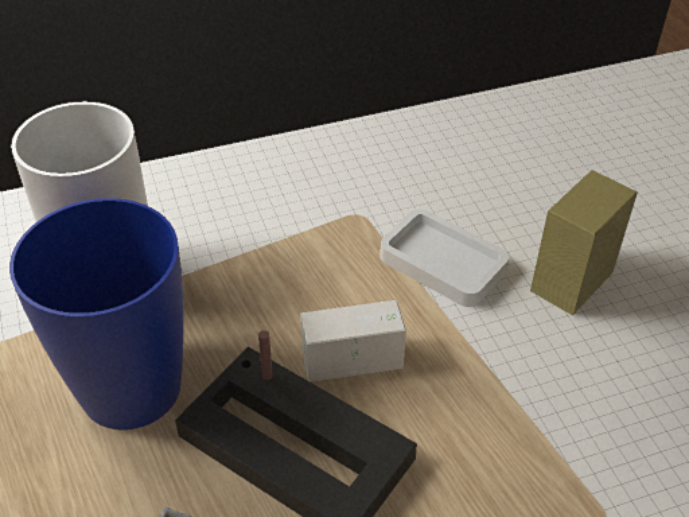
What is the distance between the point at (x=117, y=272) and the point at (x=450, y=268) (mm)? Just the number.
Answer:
225
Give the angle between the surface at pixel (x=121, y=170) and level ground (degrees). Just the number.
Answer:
90
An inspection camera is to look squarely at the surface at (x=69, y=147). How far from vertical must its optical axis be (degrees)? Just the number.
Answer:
90
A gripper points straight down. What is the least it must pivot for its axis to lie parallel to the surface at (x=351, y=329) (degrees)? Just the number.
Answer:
89
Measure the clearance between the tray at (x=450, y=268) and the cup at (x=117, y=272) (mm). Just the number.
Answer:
158
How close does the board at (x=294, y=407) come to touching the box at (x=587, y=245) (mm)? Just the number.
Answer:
156
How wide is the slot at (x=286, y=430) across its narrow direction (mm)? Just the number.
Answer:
18
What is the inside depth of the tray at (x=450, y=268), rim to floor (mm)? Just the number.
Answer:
8
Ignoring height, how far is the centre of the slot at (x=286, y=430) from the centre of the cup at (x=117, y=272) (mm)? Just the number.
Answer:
107
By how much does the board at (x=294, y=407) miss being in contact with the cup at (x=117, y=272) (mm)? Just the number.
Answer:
14
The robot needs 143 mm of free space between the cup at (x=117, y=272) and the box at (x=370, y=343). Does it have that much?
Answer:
No.
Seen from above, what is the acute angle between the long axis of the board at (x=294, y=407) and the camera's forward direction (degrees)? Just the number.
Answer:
55
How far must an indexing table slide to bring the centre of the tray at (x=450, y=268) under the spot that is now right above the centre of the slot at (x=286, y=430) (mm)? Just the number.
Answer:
183
